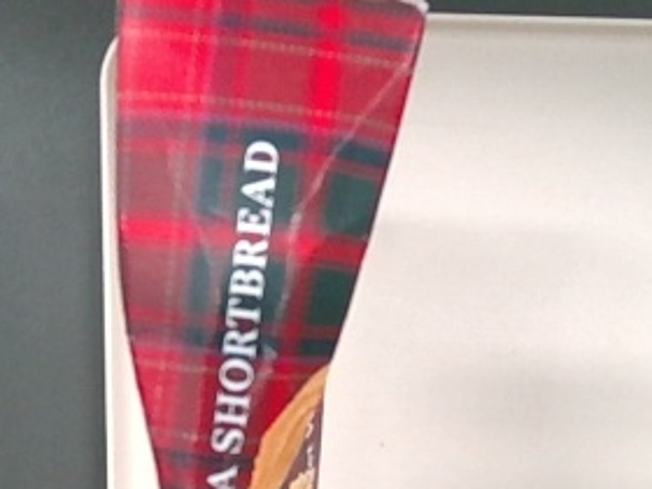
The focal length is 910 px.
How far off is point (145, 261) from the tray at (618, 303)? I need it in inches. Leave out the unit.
14.7

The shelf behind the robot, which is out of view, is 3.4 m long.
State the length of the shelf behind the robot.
The shelf behind the robot is 3.4 m long.

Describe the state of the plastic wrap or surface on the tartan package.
Shiny and creased

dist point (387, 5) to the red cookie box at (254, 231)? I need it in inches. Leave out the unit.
1.4

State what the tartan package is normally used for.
It is normally used for holding and selling shortbread biscuits.

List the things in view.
A red tartan shortbread package and a white tray-like surface on a dark grey background are in view.

